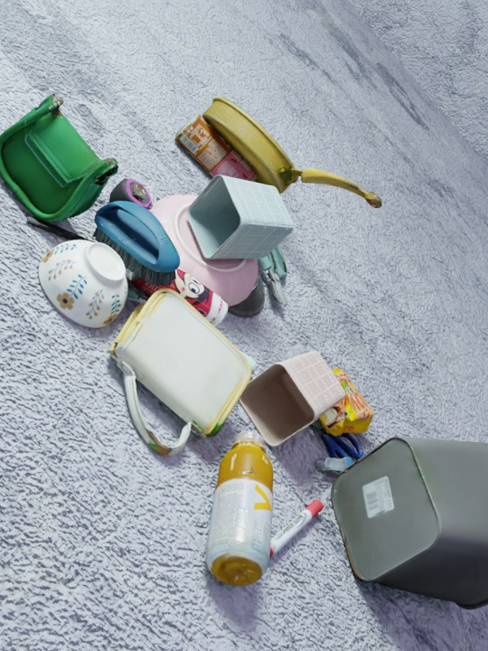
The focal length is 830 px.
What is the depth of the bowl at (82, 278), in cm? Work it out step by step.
Endpoints: (39, 283), (127, 283)
True span ≈ 10.5 cm
Span in pixels = 127 − 39 = 88 px
Distance = focal length × true span ÷ span in pixels = 830 × 10.5 ÷ 88 = 99.0 cm
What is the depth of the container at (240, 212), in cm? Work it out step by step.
Endpoints: (187, 218), (292, 219)
True span ≈ 14.6 cm
Span in pixels = √((292 − 187)² + (219 − 218)²) = 105 px
Distance = focal length × true span ÷ span in pixels = 830 × 14.6 ÷ 105 = 115.4 cm
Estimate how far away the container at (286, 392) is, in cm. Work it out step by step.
Endpoints: (252, 422), (331, 369)
True span ≈ 12.8 cm
Span in pixels = √((331 − 252)² + (422 − 369)²) = 95 px
Distance = focal length × true span ÷ span in pixels = 830 × 12.8 ÷ 95 = 111.8 cm
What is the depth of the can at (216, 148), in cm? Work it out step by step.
Endpoints: (194, 117), (254, 180)
True span ≈ 14.6 cm
Span in pixels = √((254 − 194)² + (180 − 117)²) = 87 px
Distance = focal length × true span ÷ span in pixels = 830 × 14.6 ÷ 87 = 139.3 cm
